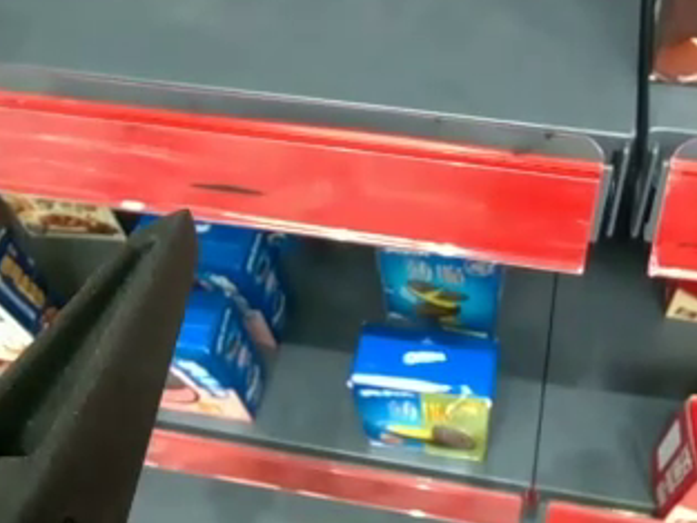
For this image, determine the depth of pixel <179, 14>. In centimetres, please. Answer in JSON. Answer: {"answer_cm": 26.5}
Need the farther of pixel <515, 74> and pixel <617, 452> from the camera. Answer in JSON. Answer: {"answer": "pixel <617, 452>"}
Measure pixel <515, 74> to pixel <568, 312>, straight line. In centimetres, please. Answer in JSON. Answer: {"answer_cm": 43.1}
